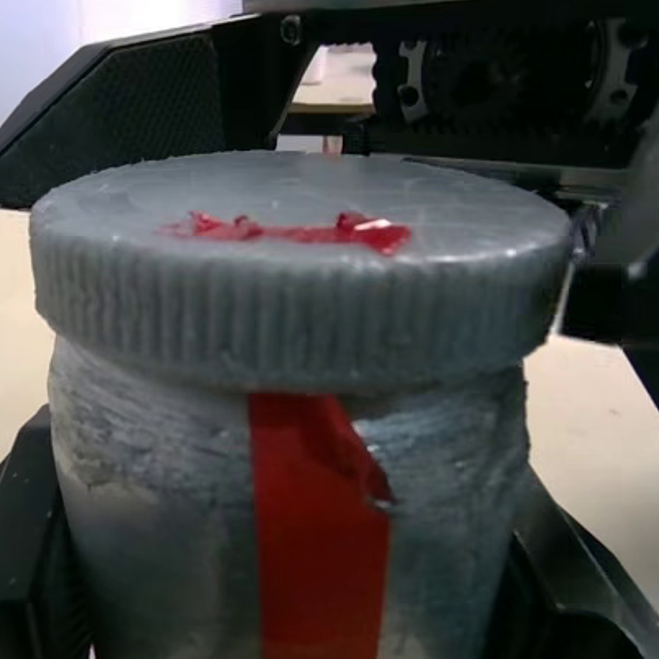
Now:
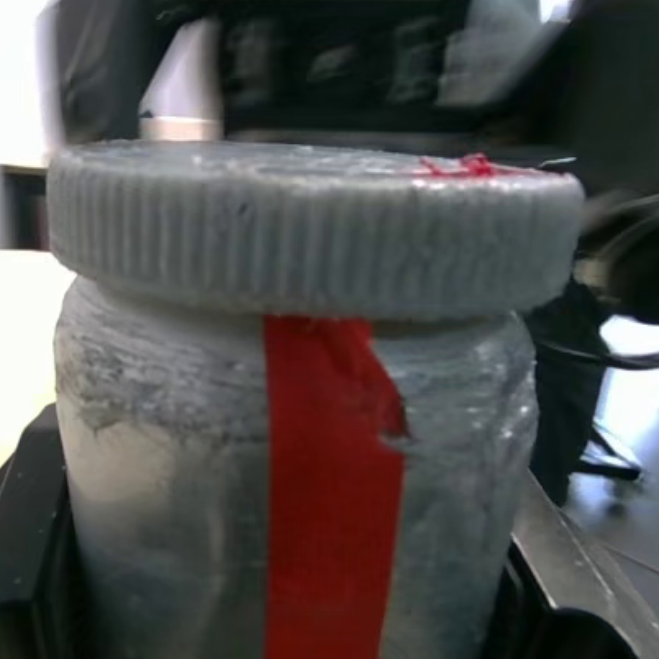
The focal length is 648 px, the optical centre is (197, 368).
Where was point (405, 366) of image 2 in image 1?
moved
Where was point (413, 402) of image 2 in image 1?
moved
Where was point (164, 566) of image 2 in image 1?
moved
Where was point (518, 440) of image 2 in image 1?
on the gripper
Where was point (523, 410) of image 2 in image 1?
on the gripper
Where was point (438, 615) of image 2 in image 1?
on the gripper
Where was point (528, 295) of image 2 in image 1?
on the gripper
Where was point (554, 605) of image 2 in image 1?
on the gripper
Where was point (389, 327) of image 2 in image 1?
on the gripper
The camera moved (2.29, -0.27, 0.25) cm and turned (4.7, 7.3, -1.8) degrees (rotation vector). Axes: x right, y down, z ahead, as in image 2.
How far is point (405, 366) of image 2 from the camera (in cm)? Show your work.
Match in image 1: it moved, so can't triangulate
Depth ~ 5.5 cm
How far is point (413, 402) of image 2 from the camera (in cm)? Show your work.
Match in image 1: it moved, so can't triangulate
Depth ~ 5.5 cm
